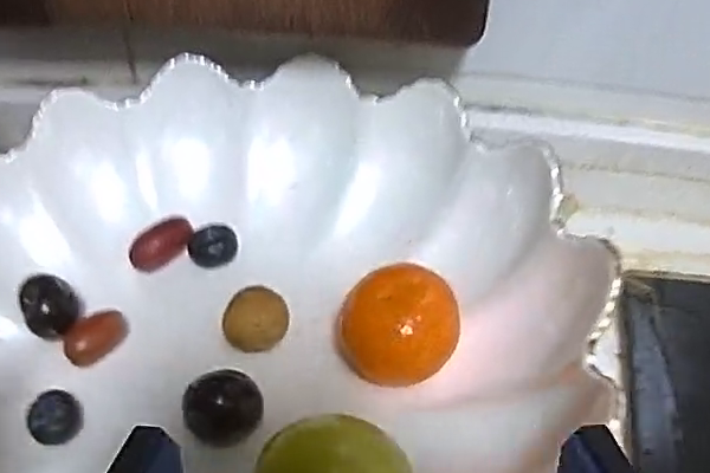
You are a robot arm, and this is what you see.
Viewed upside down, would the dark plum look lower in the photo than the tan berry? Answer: no
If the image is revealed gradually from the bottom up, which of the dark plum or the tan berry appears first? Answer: the dark plum
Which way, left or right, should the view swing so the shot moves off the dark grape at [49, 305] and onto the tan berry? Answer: right
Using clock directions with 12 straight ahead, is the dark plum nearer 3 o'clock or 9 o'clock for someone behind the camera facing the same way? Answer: 9 o'clock
